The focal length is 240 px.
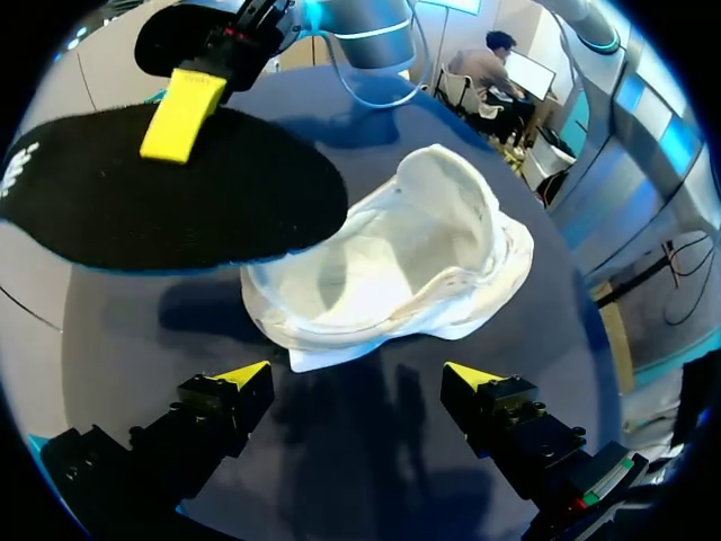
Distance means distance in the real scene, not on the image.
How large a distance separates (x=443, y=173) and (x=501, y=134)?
7.972ft

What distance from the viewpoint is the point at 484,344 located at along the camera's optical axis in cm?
21.7

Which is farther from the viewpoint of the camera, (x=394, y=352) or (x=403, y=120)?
(x=403, y=120)

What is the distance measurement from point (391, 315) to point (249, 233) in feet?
0.294

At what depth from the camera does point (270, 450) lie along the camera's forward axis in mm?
163

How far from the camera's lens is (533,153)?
4.608 feet

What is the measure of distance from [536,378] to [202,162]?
0.333 metres

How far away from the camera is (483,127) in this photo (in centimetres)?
162.2

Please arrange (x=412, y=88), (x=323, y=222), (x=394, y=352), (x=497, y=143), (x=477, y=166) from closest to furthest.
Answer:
(x=323, y=222), (x=394, y=352), (x=477, y=166), (x=412, y=88), (x=497, y=143)

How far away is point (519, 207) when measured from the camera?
12.36 inches

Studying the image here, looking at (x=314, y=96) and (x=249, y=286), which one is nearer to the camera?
(x=249, y=286)

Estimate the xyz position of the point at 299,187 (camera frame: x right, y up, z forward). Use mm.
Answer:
(-24, 35, 89)

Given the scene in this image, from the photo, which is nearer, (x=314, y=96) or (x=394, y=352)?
(x=394, y=352)

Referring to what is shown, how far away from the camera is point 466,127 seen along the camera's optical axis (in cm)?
42.4

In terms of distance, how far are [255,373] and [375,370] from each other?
0.464 feet

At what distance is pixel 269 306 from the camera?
117 millimetres

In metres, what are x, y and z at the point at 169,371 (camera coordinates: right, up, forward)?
(-0.207, -0.104, 0.184)

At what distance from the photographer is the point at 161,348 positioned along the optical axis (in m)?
0.194

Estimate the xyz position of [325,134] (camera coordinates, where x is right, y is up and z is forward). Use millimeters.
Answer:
(-60, 252, 369)

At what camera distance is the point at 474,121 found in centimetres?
158.6

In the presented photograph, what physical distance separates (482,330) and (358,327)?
160mm

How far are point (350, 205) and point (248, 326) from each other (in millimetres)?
186

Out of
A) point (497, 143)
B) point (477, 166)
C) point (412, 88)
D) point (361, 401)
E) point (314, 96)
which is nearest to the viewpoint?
point (361, 401)
